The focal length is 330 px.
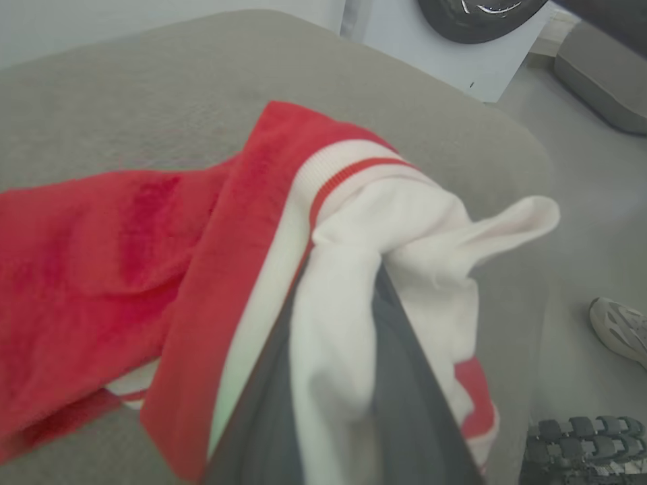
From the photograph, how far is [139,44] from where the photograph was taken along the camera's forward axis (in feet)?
1.12

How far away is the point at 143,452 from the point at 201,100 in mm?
255

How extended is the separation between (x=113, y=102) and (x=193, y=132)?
2.79 inches

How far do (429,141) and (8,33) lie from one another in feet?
1.67

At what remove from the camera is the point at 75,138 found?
228mm

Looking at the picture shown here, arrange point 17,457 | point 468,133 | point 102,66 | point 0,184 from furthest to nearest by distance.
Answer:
point 468,133 → point 102,66 → point 0,184 → point 17,457

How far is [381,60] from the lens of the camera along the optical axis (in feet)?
1.46

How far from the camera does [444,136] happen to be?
34.3 cm

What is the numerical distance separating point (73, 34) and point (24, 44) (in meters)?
0.06

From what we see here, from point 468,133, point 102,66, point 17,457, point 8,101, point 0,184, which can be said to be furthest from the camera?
point 468,133

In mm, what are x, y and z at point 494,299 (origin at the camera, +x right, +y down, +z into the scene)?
(117, 40, 219)

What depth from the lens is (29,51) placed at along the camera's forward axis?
417 millimetres

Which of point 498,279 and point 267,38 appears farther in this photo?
point 267,38

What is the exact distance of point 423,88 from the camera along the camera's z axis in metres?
0.41

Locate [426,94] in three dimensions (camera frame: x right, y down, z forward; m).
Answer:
(0.129, -0.188, 0.401)

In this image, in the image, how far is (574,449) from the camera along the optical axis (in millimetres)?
342

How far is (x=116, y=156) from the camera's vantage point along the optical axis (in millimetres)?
222

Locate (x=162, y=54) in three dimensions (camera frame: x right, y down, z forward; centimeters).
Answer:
(-16.2, -19.0, 33.3)

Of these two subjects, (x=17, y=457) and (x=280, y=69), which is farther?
(x=280, y=69)

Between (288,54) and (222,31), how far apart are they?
8.8 cm

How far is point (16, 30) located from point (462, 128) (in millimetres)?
546

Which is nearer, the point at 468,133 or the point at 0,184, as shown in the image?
the point at 0,184

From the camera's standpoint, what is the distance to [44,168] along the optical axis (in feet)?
0.68
